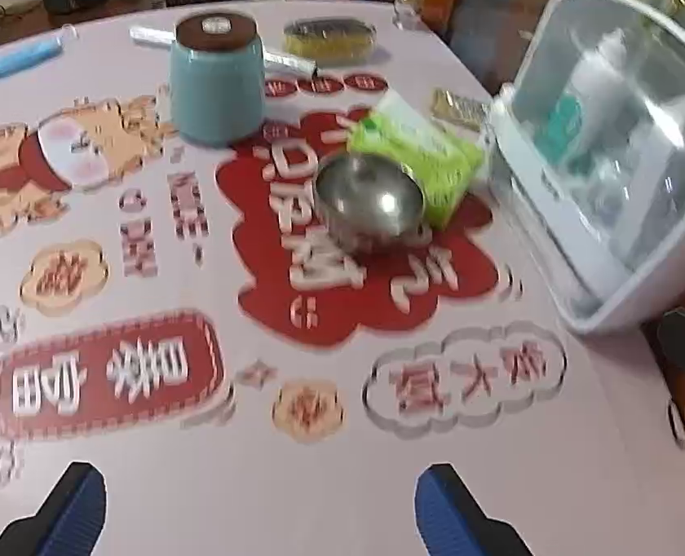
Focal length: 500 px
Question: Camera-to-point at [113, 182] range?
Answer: The camera is 50.7 cm from the point at [113, 182].

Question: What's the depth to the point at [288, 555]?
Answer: About 32.7 cm.

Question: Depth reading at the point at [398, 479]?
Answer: 37.6 cm.

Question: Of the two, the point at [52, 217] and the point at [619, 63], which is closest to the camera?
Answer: The point at [619, 63] is nearer the lens.

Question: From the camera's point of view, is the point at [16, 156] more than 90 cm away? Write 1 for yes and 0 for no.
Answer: 0

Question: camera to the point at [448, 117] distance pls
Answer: 66.2 cm from the camera.

